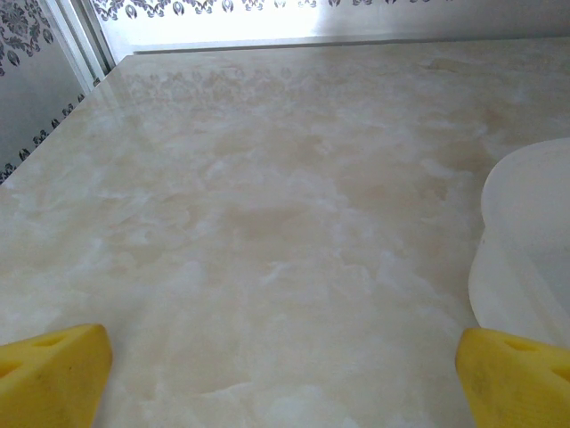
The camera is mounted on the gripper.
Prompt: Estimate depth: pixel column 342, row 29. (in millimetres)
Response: 395 mm

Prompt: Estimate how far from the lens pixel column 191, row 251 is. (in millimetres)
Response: 209 mm

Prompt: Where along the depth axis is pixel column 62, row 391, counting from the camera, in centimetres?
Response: 7.7 cm

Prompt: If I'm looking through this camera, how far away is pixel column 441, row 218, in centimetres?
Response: 20.8 cm

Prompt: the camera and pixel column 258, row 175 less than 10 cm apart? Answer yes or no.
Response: No

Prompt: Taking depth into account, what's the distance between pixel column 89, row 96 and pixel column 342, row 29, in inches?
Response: 11.3 in

